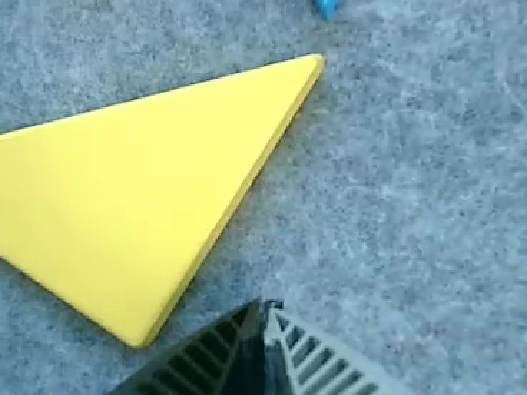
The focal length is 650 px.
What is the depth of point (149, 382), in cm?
9.9
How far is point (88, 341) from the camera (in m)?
0.132
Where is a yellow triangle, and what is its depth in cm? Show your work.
Position in the image: (115, 201)
Opposite edges: (100, 109), (157, 332)
Span in pixels = sqrt((157 - 100)^2 + (332 - 109)^2) = 230 px
Actual span ≈ 4.5 cm
Distance from the camera = focal length * actual span / span in pixels = 650 * 4.5 / 230 = 12.7 cm
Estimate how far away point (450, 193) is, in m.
0.126
